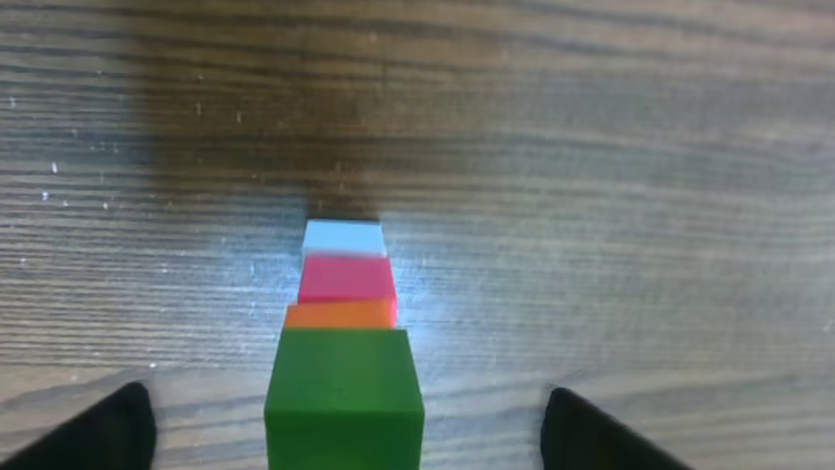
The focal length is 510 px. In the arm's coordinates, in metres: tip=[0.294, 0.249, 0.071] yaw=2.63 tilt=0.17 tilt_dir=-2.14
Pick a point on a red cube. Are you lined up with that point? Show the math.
Red cube: at (347, 276)
Going straight down, the gripper lands at: (346, 412)
Offset right in the image ≈ 0.001 m
Offset up in the image ≈ 0.011 m
Image right, in the arm's axes = (cos(yaw), sin(yaw)) = (cos(2.63), sin(2.63)) = (-0.872, 0.490)
Image up, in the arm's axes = (-sin(yaw), cos(yaw)) = (-0.490, -0.872)
Move = offset right × image right + offset up × image up = 0.001 × (-0.872, 0.490) + 0.011 × (-0.490, -0.872) = (-0.006, -0.009) m
Target = tip + move = (0.294, 0.249) + (-0.006, -0.009) = (0.288, 0.240) m
Distance to move = √((-0.006)² + (-0.009)²) = 0.011 m
Lined up (within 0.02 m)? 0.011 < 0.02, so yes
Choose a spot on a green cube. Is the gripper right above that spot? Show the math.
Green cube: at (346, 422)
Going straight down, the gripper lands at: (346, 412)
Offset right in the image ≈ 0.001 m
Offset up in the image ≈ 0.007 m
Image right, in the arm's axes = (cos(yaw), sin(yaw)) = (cos(2.63), sin(2.63)) = (-0.872, 0.490)
Image up, in the arm's axes = (-sin(yaw), cos(yaw)) = (-0.490, -0.872)
Move = offset right × image right + offset up × image up = 0.001 × (-0.872, 0.490) + 0.007 × (-0.490, -0.872) = (-0.004, -0.006) m
Target = tip + move = (0.294, 0.249) + (-0.004, -0.006) = (0.290, 0.243) m
Distance to move = √((-0.004)² + (-0.006)²) = 0.007 m
Lined up (within 0.02 m)? 0.007 < 0.02, so yes
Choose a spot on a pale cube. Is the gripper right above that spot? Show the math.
Pale cube: at (346, 239)
Going straight down, the gripper lands at: (346, 412)
Offset right in the image ≈ 0.000 m
Offset up in the image ≈ 0.014 m
Image right, in the arm's axes = (cos(yaw), sin(yaw)) = (cos(2.63), sin(2.63)) = (-0.872, 0.490)
Image up, in the arm's axes = (-sin(yaw), cos(yaw)) = (-0.490, -0.872)
Move = offset right × image right + offset up × image up = 0.000 × (-0.872, 0.490) + 0.014 × (-0.490, -0.872) = (-0.007, -0.012) m
Target = tip + move = (0.294, 0.249) + (-0.007, -0.012) = (0.287, 0.237) m
Distance to move = √((-0.007)² + (-0.012)²) = 0.014 m
Lined up (within 0.02 m)? 0.014 < 0.02, so yes
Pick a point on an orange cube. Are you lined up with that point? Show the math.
Orange cube: at (347, 314)
Going straight down, the gripper lands at: (346, 412)
Offset right in the image ≈ 0.000 m
Offset up in the image ≈ 0.009 m
Image right, in the arm's axes = (cos(yaw), sin(yaw)) = (cos(2.63), sin(2.63)) = (-0.872, 0.490)
Image up, in the arm's axes = (-sin(yaw), cos(yaw)) = (-0.490, -0.872)
Move = offset right × image right + offset up × image up = 0.000 × (-0.872, 0.490) + 0.009 × (-0.490, -0.872) = (-0.004, -0.008) m
Target = tip + move = (0.294, 0.249) + (-0.004, -0.008) = (0.290, 0.241) m
Distance to move = √((-0.004)² + (-0.008)²) = 0.009 m
Lined up (within 0.02 m)? 0.009 < 0.02, so yes
